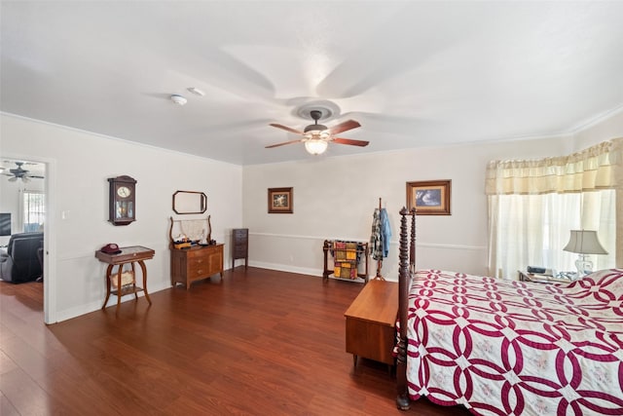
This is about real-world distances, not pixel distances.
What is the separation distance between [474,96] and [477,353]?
2.19 meters

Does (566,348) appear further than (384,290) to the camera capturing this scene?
No

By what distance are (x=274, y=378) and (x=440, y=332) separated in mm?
1438

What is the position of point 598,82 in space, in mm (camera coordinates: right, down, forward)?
(2414, -1057, 2014)

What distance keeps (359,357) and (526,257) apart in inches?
116

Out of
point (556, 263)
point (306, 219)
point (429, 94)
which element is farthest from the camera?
point (306, 219)

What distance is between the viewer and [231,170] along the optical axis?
5777 mm

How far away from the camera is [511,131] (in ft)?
10.9

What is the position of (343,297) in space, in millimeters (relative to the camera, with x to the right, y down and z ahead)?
(527, 1491, 3980)

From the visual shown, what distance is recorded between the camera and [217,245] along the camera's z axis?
4898mm

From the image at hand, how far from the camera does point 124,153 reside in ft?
12.3

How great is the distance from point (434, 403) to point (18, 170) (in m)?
8.99

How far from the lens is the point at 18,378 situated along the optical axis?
2.06 metres

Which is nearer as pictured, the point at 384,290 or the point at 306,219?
the point at 384,290

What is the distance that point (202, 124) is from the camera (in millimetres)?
3002

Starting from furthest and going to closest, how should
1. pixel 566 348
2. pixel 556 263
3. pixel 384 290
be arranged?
pixel 556 263 > pixel 384 290 > pixel 566 348

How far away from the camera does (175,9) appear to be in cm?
126

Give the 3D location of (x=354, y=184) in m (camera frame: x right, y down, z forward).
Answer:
(0.88, -0.47, 4.84)

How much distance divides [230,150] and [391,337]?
3.88 metres

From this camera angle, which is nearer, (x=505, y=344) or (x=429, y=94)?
(x=505, y=344)

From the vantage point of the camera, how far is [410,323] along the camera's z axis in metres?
1.87

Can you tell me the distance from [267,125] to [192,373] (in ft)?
9.01

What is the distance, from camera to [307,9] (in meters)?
1.27
